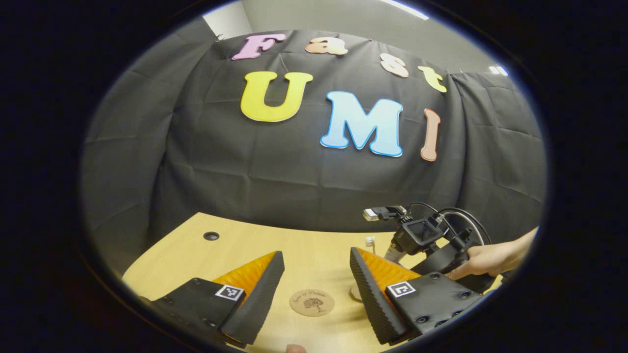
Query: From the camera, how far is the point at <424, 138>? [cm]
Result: 74.2 cm
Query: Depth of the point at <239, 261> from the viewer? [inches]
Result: 14.8 in
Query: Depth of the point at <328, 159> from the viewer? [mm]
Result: 737 mm
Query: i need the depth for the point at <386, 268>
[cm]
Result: 9.6 cm
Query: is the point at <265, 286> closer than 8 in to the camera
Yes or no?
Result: yes
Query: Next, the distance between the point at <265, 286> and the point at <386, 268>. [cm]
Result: 9.3 cm
